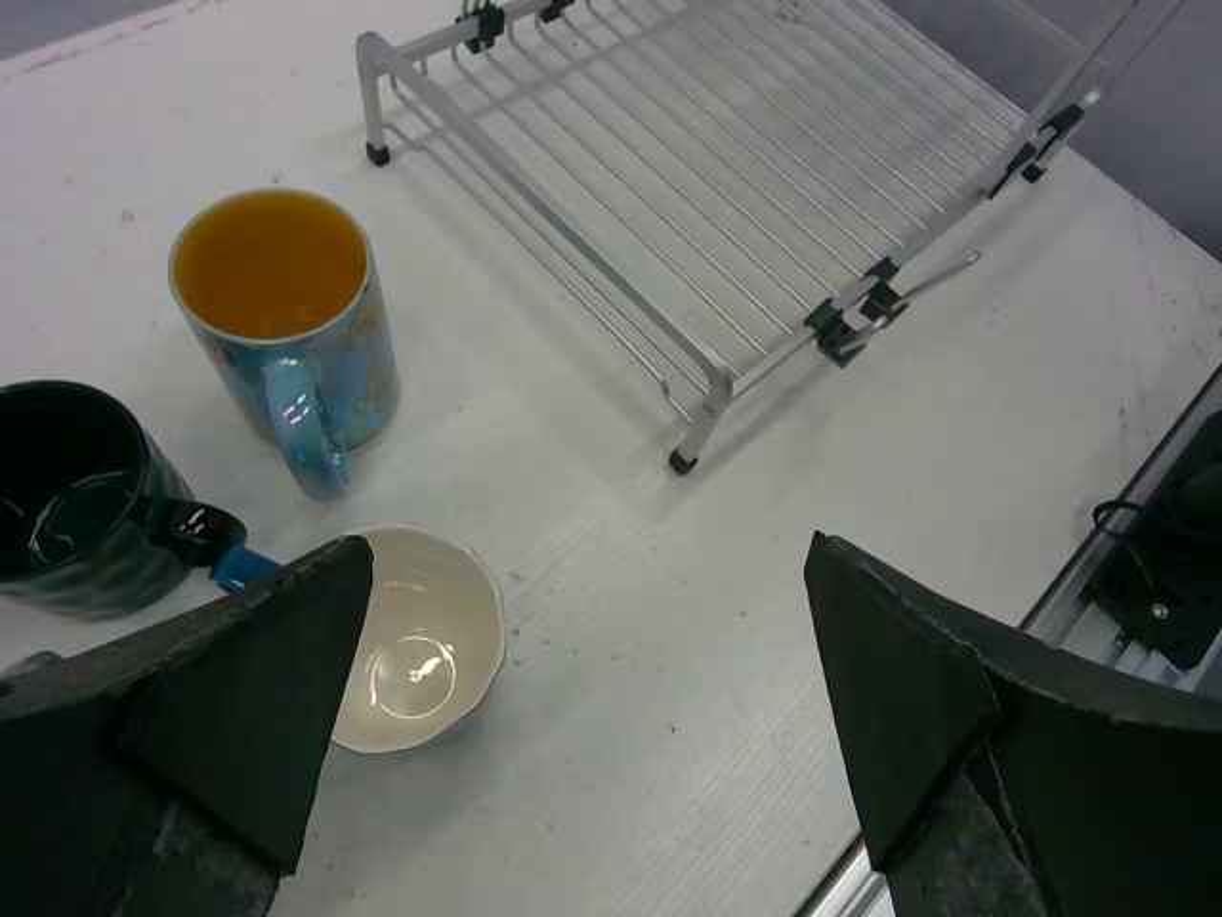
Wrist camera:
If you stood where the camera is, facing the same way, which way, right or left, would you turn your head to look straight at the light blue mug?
left
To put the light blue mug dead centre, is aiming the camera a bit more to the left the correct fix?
yes
